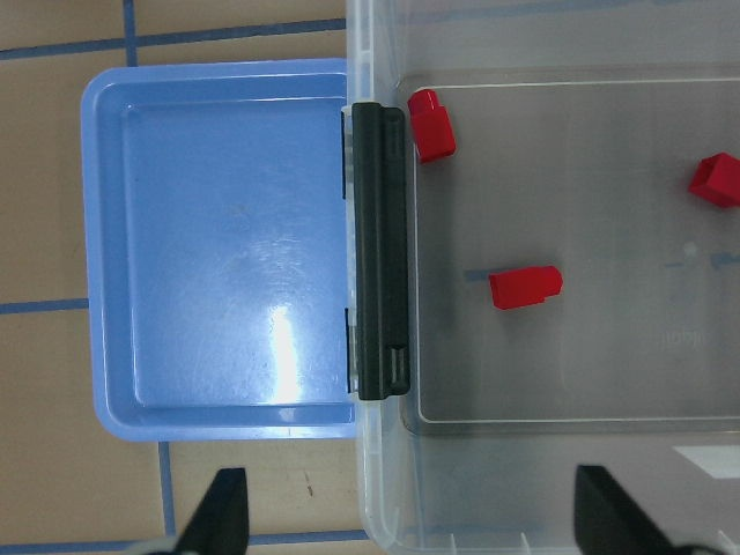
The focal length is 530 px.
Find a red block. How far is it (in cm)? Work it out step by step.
Pixel: (520, 288)
Edge pixels: (491, 293), (562, 280)
Size in pixels = sqrt((562 - 491)^2 + (293 - 280)^2) = 72 px
Real size ≈ 6.1 cm
Distance from the camera = focal length * real size / size in pixels = 530 * 6.1 / 72 = 44.9 cm
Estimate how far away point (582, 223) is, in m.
0.489
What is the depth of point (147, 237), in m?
0.506
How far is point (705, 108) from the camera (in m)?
0.481
